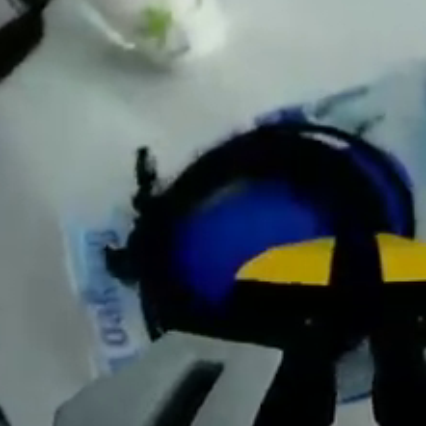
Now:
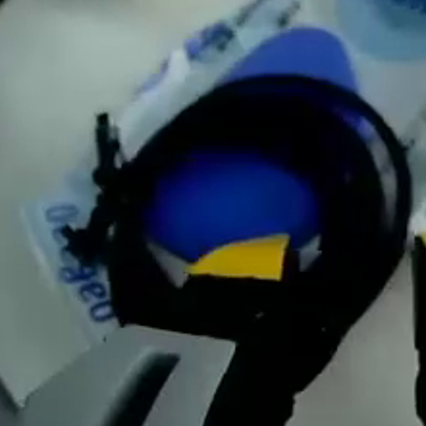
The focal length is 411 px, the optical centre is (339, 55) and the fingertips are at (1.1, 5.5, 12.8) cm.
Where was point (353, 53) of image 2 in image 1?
[421, 188]
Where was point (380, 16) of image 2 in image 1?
out of view
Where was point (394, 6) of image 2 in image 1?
out of view
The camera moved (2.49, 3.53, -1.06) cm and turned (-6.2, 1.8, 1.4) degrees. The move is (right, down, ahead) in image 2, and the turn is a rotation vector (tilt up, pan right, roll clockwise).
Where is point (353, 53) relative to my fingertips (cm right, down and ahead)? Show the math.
In image 1: (421, 188)
Lens distortion: too large to triangulate
Depth by eye ≈ 15.7 cm
Right of the camera = (x − centre x) × depth ÷ focal length = (353 − 339) × 15.7 ÷ 411 = 0.5 cm
Down from the camera = (y − centre y) × depth ÷ focal length = (53 − 55) × 15.7 ÷ 411 = -0.1 cm
Offset = (right, down, depth) − fingertips = (0.5, -0.1, 15.7) − (1.1, 5.5, 12.8) = (-0.6, -5.6, 2.9) cm
Between the fingers? no
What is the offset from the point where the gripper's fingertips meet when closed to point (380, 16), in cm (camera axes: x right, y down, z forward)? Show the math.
In image 1: out of view, so can't triangulate
Depth by eye ≈ 16.1 cm
Right of the camera = (x − centre x) × depth ÷ focal length = (380 − 339) × 16.1 ÷ 411 = 1.6 cm
Down from the camera = (y − centre y) × depth ÷ focal length = (16 − 55) × 16.1 ÷ 411 = -1.5 cm
Offset = (right, down, depth) − fingertips = (1.6, -1.5, 16.1) − (1.1, 5.5, 12.8) = (0.5, -7.0, 3.3) cm
Between the fingers? no
